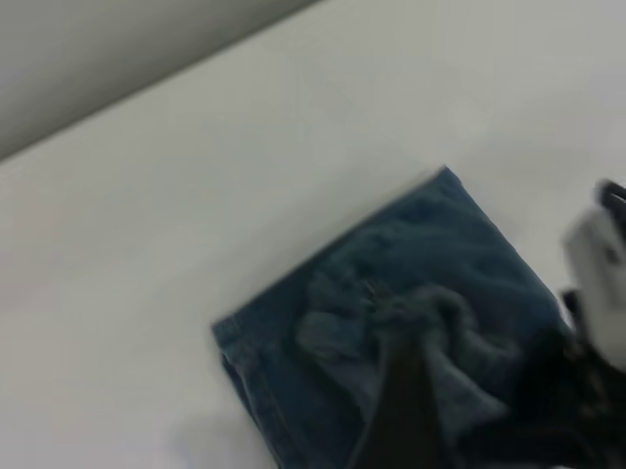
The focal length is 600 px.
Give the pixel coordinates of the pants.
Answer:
(421,254)

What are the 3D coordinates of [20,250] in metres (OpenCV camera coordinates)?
(-0.213, 0.006, 0.431)

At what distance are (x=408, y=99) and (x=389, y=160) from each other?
6.8 cm

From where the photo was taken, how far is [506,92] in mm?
525

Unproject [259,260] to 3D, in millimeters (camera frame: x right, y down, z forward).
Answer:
(-45, 14, 444)

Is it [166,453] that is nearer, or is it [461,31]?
[166,453]

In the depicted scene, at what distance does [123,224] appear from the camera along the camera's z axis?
448mm

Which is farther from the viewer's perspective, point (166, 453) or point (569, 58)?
point (569, 58)

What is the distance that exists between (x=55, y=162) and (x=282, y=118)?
0.181 meters

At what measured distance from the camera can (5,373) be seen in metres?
0.398

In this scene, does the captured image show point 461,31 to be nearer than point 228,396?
No

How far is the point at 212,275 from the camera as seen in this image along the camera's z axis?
437 millimetres

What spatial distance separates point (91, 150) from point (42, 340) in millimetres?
154

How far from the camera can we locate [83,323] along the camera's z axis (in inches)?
16.38

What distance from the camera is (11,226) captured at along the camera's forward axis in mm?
437

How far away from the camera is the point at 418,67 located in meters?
0.534

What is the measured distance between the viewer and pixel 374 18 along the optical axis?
1.837 feet
